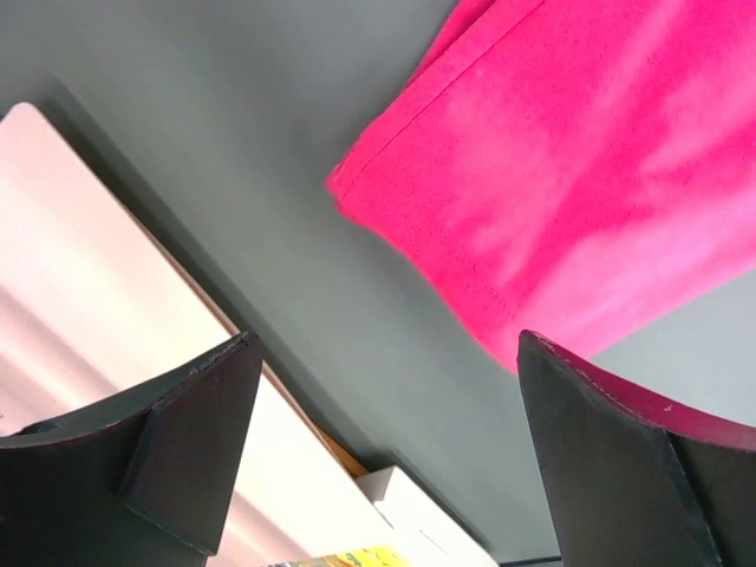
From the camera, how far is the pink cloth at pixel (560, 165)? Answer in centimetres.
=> 18
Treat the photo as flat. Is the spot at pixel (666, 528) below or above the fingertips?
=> below
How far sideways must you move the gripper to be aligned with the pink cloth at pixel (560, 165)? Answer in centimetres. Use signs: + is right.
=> +7
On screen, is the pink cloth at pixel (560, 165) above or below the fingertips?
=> above
